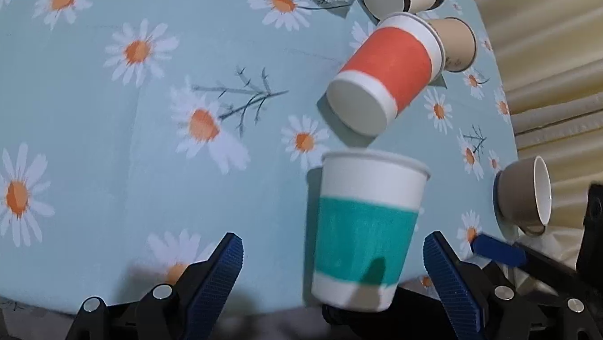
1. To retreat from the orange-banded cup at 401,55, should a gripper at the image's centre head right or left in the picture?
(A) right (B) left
B
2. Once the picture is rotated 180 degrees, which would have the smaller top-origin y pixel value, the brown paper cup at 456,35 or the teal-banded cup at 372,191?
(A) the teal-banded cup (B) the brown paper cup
A
